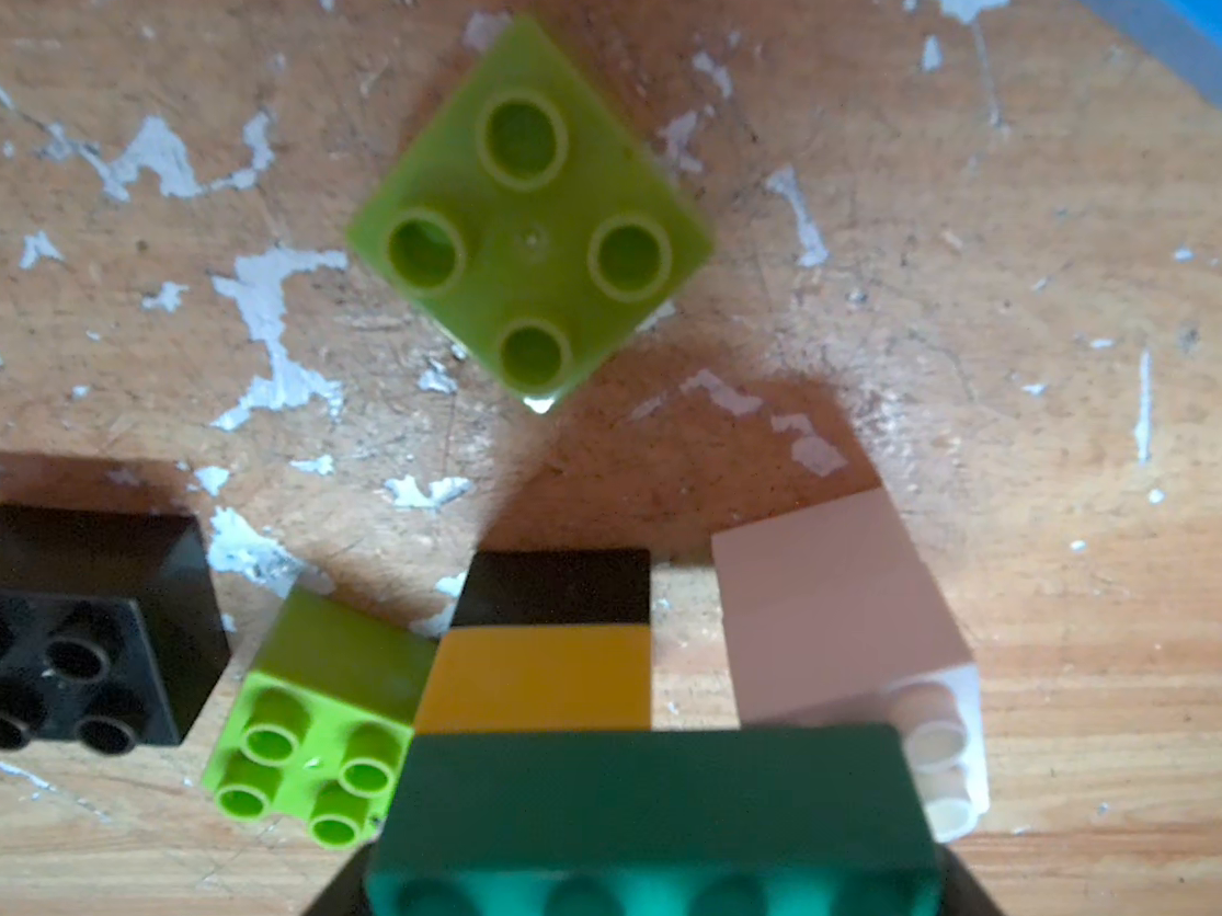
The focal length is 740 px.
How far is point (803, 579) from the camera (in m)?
0.117
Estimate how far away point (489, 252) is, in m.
0.087
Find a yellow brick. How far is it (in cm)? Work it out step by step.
Location: (514, 677)
Edge pixels: (429, 681), (650, 676)
Size in the image = sqrt((650 - 429)**2 + (681 - 676)**2) = 221 px
Physical size ~ 3.2 cm
Distance = focal length * physical size / size in the image = 740 * 3.2 / 221 = 10.7 cm
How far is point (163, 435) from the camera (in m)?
0.115
